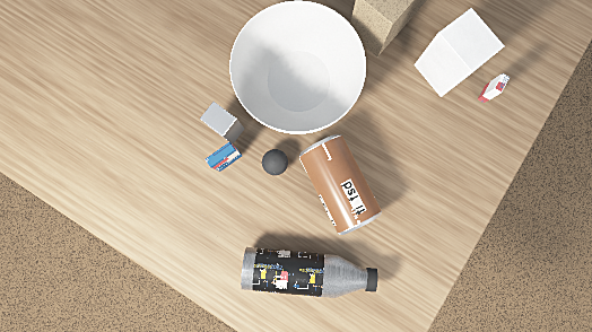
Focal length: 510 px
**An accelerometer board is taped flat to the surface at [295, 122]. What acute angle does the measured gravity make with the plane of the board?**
40 deg

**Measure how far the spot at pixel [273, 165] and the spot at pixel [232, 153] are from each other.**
64 millimeters

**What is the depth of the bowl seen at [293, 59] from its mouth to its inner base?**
83 millimeters

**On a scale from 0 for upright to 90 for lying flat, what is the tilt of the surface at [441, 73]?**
0 deg

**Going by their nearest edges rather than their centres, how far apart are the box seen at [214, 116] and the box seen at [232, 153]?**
9 millimeters

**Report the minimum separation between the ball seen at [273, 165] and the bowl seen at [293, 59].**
32 millimeters

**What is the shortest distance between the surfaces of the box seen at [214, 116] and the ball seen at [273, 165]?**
48 millimeters

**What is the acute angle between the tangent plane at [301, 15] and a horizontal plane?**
72 deg

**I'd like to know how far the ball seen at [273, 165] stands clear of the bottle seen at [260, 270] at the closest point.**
98 millimeters

